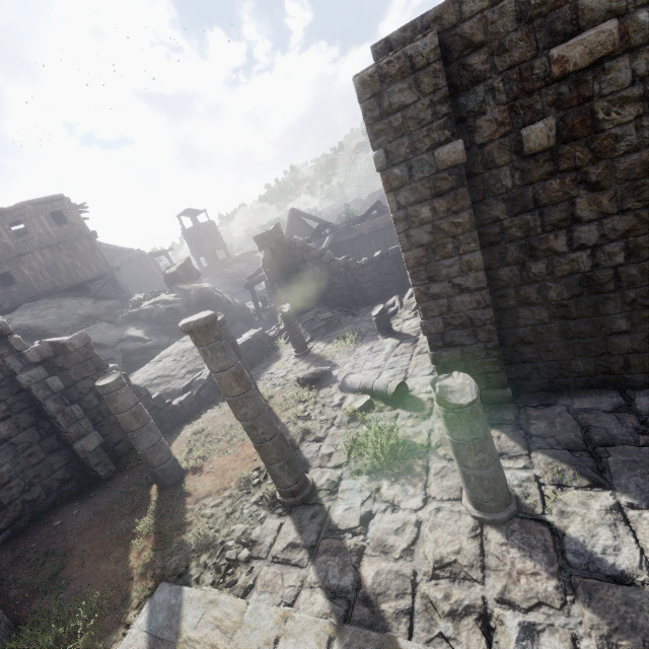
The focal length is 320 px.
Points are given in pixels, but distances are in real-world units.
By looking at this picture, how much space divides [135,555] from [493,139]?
9442mm

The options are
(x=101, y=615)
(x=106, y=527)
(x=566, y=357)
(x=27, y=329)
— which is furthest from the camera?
(x=27, y=329)

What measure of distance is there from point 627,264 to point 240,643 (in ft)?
25.4

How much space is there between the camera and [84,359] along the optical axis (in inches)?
354

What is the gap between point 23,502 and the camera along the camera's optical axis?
24.2 feet

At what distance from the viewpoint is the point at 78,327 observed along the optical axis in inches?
827

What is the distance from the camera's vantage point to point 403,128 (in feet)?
17.0

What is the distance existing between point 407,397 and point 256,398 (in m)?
4.11

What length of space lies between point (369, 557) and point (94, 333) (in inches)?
762

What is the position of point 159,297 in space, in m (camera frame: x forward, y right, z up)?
(23.50, -11.93, 1.95)

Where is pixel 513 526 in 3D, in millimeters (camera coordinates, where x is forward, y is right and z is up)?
(4418, 2575, -2754)

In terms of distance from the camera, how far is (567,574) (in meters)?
3.74

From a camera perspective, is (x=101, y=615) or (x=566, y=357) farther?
(x=566, y=357)

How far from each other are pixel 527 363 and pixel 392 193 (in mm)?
4285

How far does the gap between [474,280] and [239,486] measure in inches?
251

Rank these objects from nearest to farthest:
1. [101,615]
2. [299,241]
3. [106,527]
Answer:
[101,615]
[106,527]
[299,241]

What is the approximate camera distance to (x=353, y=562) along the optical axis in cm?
476

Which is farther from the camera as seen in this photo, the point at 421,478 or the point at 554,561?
the point at 421,478

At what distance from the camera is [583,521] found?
4184 millimetres

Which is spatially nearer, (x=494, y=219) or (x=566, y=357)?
(x=494, y=219)

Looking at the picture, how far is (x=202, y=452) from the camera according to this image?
8.80 meters

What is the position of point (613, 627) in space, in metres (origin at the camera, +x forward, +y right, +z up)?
(3.23, 2.87, -3.01)

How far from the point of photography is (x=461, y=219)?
546cm
